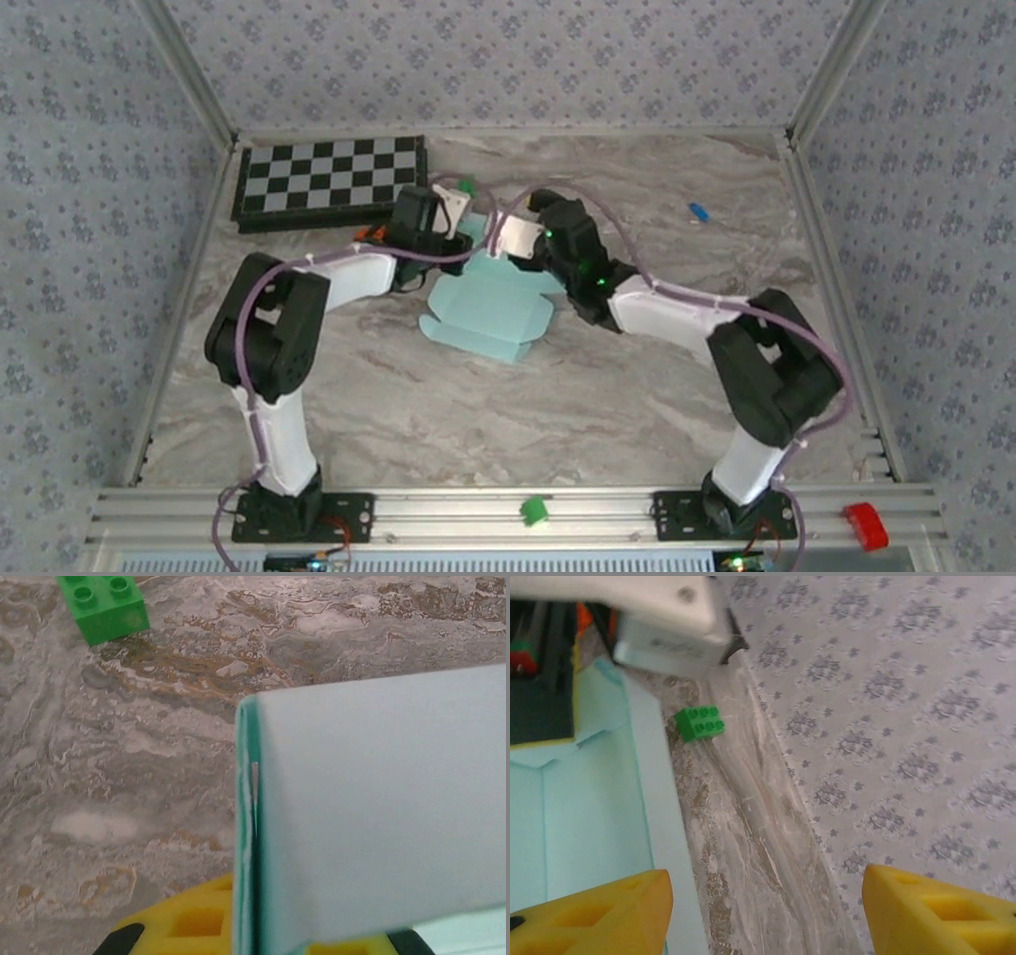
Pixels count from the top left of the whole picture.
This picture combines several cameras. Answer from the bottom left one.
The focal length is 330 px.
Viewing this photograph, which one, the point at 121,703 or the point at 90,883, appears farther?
the point at 121,703

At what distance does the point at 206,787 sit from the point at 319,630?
0.108 m

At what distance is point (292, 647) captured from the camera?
17.8cm

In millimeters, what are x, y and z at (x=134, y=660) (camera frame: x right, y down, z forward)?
(-58, -52, 164)

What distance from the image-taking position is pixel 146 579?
0.593 feet

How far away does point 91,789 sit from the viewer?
143 millimetres

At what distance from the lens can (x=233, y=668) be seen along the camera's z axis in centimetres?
16.9

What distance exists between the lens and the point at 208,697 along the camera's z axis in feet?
0.534

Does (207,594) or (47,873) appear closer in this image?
(47,873)

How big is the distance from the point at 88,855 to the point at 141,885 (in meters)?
0.025

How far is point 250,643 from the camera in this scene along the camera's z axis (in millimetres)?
176

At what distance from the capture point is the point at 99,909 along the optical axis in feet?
0.422

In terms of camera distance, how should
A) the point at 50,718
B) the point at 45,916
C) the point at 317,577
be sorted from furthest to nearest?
the point at 317,577, the point at 50,718, the point at 45,916

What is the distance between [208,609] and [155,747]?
0.083 m

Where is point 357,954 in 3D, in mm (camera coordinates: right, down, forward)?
(18, 33, 57)

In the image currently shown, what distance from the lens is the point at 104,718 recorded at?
0.502 ft

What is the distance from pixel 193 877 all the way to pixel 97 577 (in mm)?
143

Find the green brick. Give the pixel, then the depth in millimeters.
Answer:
[99,594], 151 millimeters
